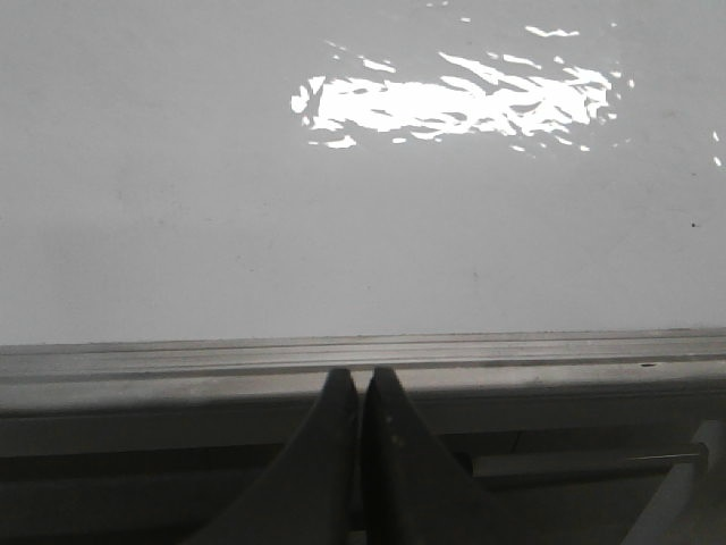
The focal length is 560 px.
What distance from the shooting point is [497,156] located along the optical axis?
201 millimetres

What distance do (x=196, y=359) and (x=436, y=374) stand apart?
0.249 feet

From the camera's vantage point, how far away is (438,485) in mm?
73

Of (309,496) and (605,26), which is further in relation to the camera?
(605,26)

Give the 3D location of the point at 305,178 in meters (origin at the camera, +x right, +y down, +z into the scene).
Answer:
(-0.020, -0.024, 0.191)

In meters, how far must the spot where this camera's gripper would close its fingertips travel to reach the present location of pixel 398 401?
0.022

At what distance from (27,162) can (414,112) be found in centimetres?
12.9

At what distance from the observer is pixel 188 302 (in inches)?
7.03

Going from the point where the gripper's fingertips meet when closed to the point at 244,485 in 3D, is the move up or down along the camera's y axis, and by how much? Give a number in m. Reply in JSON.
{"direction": "down", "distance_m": 0.041}

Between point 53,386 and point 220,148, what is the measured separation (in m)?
0.089

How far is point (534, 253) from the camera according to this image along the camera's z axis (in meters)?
0.195

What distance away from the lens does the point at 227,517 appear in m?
0.064

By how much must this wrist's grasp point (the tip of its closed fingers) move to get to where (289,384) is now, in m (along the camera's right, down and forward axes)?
(-0.022, 0.009, 0.057)

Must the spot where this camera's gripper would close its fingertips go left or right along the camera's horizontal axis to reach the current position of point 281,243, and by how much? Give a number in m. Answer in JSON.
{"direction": "left", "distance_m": 0.027}

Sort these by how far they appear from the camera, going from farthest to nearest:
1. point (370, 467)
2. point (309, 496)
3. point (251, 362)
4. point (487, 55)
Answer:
point (487, 55) → point (251, 362) → point (370, 467) → point (309, 496)

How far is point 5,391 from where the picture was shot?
0.161 metres

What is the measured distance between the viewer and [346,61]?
19.9cm

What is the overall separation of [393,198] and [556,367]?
0.079 meters

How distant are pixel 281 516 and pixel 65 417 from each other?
4.80 inches

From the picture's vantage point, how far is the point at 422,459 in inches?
3.11

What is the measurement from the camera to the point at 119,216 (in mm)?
182

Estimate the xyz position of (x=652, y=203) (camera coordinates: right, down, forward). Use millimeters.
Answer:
(105, -17, 204)

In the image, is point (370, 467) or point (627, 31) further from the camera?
point (627, 31)

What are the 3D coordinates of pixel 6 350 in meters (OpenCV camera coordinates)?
(-0.107, 0.030, 0.169)

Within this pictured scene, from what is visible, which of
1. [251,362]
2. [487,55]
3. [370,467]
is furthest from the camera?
[487,55]
